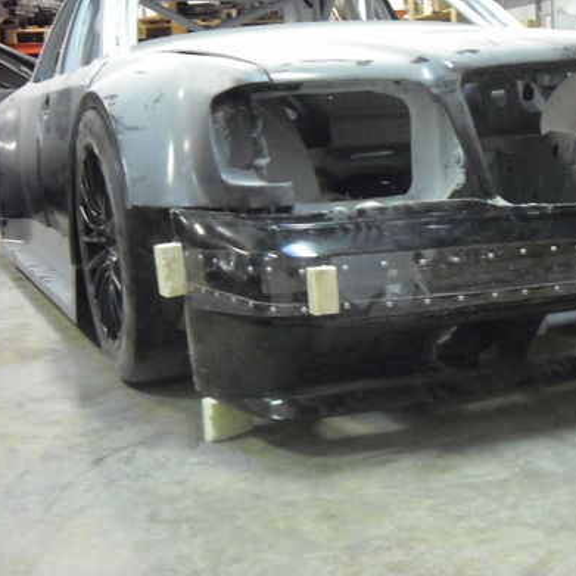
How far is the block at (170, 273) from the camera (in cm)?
204.0
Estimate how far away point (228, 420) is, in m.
1.931
